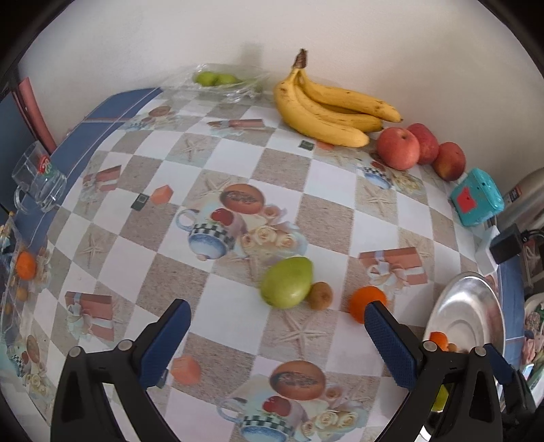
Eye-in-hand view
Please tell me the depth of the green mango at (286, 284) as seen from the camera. 16.5 centimeters.
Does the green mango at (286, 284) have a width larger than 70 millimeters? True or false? False.
